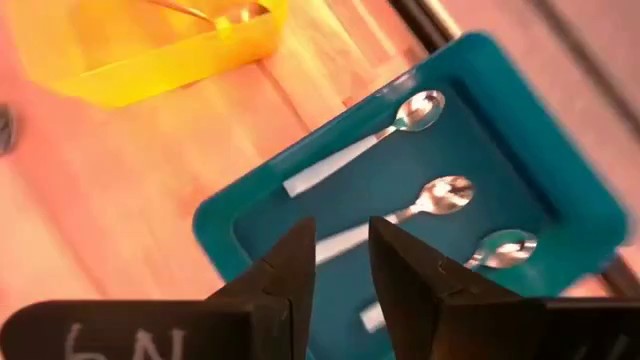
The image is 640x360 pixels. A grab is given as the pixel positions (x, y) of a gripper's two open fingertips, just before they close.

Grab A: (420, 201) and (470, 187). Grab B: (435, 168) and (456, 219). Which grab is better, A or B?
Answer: B

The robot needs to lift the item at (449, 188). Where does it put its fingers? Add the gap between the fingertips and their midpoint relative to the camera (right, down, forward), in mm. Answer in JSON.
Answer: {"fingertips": [[425, 159], [455, 234]], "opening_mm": 68, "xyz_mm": [104, 17, 278]}

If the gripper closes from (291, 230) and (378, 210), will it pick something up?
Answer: No

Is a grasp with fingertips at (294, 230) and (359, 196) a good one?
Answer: No

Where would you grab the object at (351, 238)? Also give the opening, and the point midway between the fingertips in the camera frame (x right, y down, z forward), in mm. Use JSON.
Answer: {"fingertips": [[332, 220], [348, 260]], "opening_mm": 35, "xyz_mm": [18, 53, 271]}

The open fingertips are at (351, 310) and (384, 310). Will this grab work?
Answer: Yes

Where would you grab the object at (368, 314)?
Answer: [[347, 320], [387, 308]]

